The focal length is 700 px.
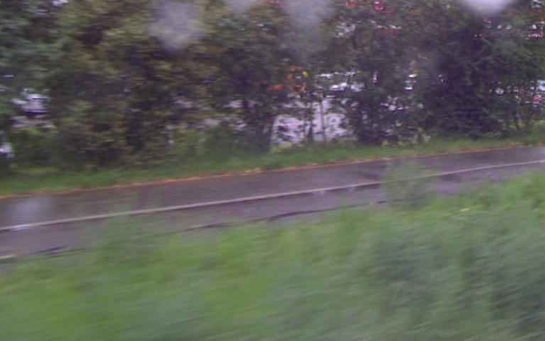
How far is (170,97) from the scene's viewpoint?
11.8 metres

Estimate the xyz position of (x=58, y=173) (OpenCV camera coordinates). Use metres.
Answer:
(-3.01, 0.01, 10.65)

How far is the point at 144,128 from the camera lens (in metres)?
11.0

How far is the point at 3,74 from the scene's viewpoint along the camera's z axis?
1069 cm

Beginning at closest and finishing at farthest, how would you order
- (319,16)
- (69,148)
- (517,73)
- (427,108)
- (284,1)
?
1. (69,148)
2. (284,1)
3. (319,16)
4. (517,73)
5. (427,108)

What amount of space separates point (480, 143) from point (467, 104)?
2.19m

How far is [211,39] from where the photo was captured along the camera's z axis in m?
11.8

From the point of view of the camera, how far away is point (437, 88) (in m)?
16.6

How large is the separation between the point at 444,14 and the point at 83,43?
8303 mm

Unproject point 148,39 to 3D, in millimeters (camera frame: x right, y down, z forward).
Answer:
(-1766, -1825, 10358)

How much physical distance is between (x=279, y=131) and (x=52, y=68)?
170 inches

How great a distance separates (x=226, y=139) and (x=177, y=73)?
5.00 ft

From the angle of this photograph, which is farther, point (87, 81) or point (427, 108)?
point (427, 108)

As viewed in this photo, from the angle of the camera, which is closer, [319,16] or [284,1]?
[284,1]

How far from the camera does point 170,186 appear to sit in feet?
31.1

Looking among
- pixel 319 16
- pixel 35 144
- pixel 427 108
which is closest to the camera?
pixel 35 144

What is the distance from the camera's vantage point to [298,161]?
1162 centimetres

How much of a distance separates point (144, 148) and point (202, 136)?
6.44 feet

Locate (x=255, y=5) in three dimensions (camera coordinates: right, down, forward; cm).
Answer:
(-27, -262, 1154)

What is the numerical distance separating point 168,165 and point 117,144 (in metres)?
0.78

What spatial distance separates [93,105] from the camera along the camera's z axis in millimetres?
10644

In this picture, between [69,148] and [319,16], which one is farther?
[319,16]

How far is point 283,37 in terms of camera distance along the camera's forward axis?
12.9 metres
